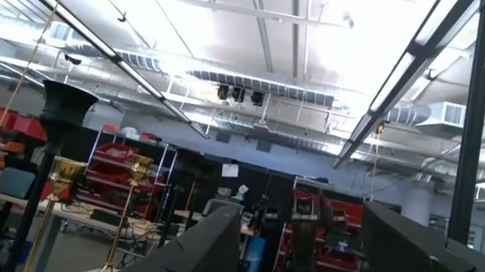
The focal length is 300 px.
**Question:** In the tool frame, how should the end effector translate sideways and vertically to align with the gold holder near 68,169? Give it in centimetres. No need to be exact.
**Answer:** You'd move 24 cm to the left and 6 cm down.

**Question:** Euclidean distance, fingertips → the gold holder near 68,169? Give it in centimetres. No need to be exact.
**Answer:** 32 cm in a straight line.

